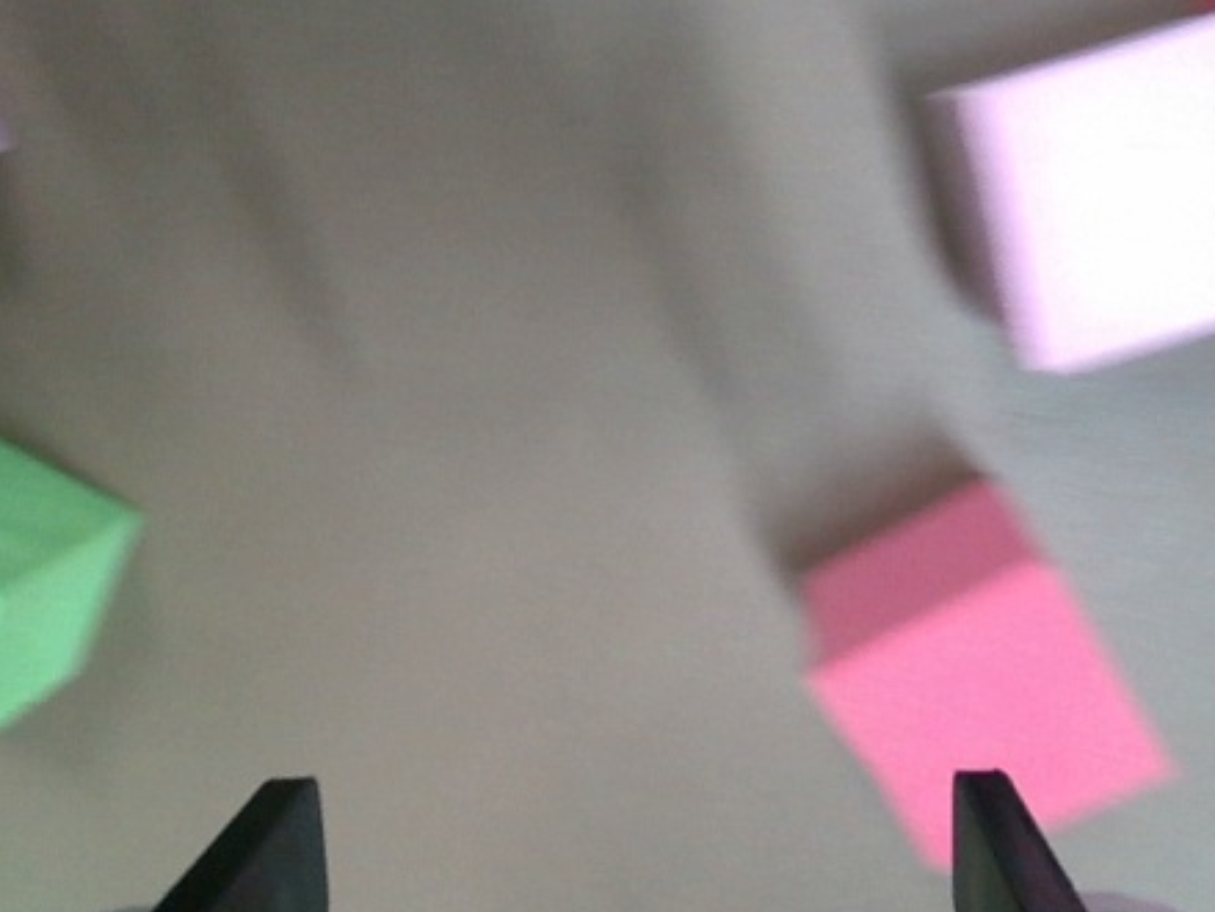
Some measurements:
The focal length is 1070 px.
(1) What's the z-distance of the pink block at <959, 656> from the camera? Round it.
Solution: Somewhere near 24cm.
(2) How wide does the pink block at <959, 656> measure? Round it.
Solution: Maybe 6cm.
